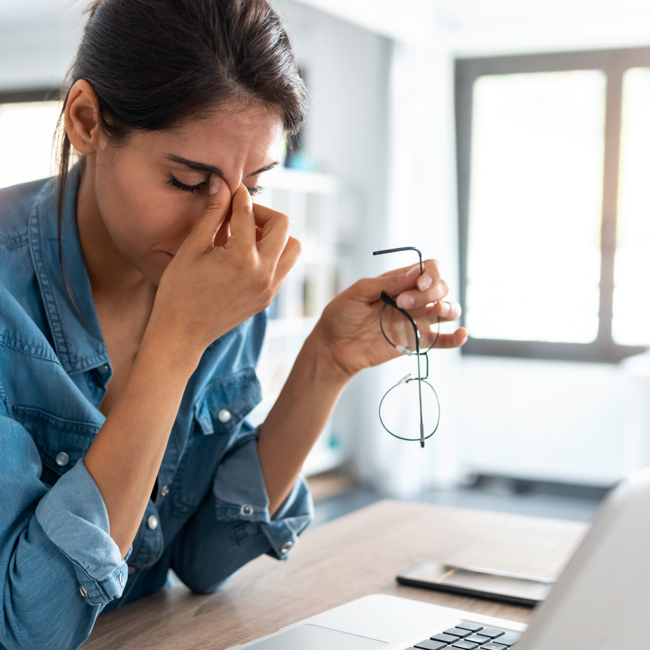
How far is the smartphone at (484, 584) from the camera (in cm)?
104.6
